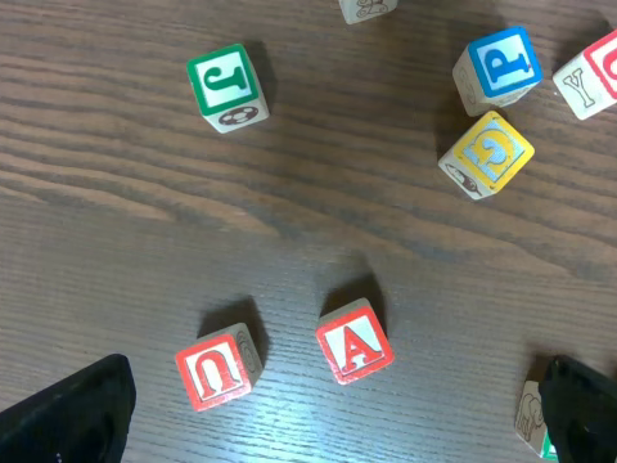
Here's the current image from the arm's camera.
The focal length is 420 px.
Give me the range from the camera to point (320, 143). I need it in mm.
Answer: 232 millimetres
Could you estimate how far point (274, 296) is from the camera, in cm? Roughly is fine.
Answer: 23 centimetres
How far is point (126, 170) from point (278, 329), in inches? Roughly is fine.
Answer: 5 inches
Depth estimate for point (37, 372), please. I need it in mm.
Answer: 240 millimetres
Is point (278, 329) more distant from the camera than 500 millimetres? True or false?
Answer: false
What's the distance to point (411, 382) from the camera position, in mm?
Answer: 224 millimetres
